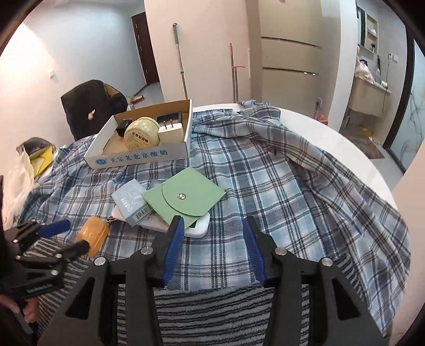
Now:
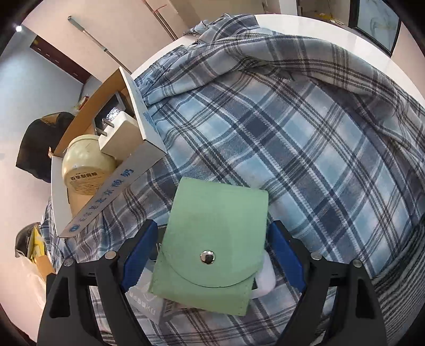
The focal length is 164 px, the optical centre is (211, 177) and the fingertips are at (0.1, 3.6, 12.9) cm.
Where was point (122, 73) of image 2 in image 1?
[190, 104]
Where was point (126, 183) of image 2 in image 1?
[156, 159]
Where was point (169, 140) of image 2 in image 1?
[193, 153]
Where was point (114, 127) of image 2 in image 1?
[173, 127]
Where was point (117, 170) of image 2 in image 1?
[159, 147]
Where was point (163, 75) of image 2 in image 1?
[210, 121]
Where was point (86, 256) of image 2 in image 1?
[91, 184]
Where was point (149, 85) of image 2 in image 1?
[200, 121]
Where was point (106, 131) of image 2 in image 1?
[167, 126]
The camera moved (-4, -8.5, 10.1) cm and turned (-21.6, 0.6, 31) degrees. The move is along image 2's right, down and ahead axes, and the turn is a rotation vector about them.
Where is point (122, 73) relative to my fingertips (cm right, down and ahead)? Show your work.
Match in image 1: (190, 104)
Lens distortion: too large to triangulate
Depth by eye ≈ 17.7 cm
Right of the camera ≈ -13.0 cm
Down from the camera ≈ -15.3 cm
Offset = (right, down, depth) - fingertips = (-13.0, -15.3, 17.7) - (0.1, 3.6, 12.9) = (-13.1, -18.9, 4.8) cm
Between the fingers? no
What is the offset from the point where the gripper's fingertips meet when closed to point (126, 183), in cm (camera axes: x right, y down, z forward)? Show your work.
Match in image 1: (156, 159)
Lens distortion: significant, but it mostly cancels in the depth
Without the rotation = (156, 159) rotated by (21.6, -0.6, -31) degrees = (131, 130)
Disparity in y = 130 - 183 = -53 px
Pixels from centre = 130 - 177 = -47 px
Depth = (focal length * move down - pixels from centre * move ahead) / disparity = (164 * (-8.5) - (-47) * 10.1) / (-53) = (-1394 - (-474.7)) / (-53) = -919.3 / (-53) = 17.3 cm
Right of the camera ≈ -10.0 cm
Down from the camera ≈ 0.7 cm
Offset = (right, down, depth) - fingertips = (-10.0, 0.7, 17.3) - (0.1, 3.6, 12.9) = (-10.1, -2.9, 4.4) cm
Between the fingers? no
